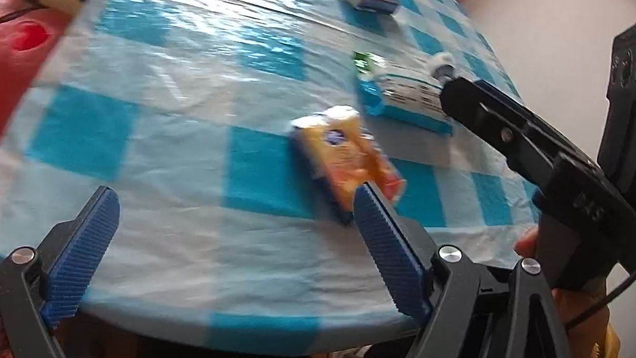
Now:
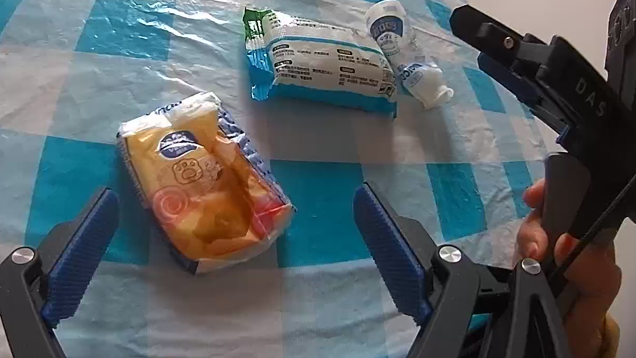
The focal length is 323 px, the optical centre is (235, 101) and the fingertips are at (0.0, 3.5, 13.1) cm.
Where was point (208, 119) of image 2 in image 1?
[352, 122]
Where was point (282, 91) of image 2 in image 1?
[387, 110]
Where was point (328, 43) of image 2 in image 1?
[414, 81]
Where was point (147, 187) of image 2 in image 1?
[323, 163]
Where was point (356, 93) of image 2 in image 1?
[430, 116]
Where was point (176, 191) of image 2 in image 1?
[340, 166]
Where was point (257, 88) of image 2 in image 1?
[372, 107]
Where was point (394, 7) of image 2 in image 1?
[449, 58]
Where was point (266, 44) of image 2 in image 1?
[373, 77]
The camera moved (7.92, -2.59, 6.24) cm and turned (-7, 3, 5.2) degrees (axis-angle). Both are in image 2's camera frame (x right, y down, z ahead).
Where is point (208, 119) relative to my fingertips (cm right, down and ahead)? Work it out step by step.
In image 1: (352, 122)
Lens distortion: small
Corrected for the turn = (352, 122) rotated by (7, -3, -5.2) degrees = (333, 73)
Shift in x = 333 - 208 = 125 px
Pixels from centre = 333 - 235 = 98 px
Depth = (focal length · move right - pixels from centre · move ahead) / shift = (323 · 7.92 - 98 · 6.24) / 125 = (2558.16 - 611.52) / 125 = 1946.64 / 125 = 15.6 cm
Right of the camera = (x - centre x) · depth / focal length = (208 - 235) · 15.6 / 323 = -1.3 cm
Down from the camera = (y - centre y) · depth / focal length = (119 - 101) · 15.6 / 323 = 0.9 cm
Offset = (right, down, depth) - fingertips = (-1.3, 0.9, 15.6) - (0.0, 3.5, 13.1) = (-1.3, -2.6, 2.5) cm
Would closing now pinch that exact spot? no
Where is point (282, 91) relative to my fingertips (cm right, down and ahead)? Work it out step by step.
In image 1: (387, 110)
Lens distortion: too large to triangulate
Estimated depth ≈ 17.2 cm
Right of the camera = (x - centre x) · depth / focal length = (282 - 235) · 17.2 / 323 = 2.5 cm
Down from the camera = (y - centre y) · depth / focal length = (91 - 101) · 17.2 / 323 = -0.5 cm
Offset = (right, down, depth) - fingertips = (2.5, -0.5, 17.2) - (0.0, 3.5, 13.1) = (2.5, -4.0, 4.1) cm
Would closing now pinch that exact spot? no
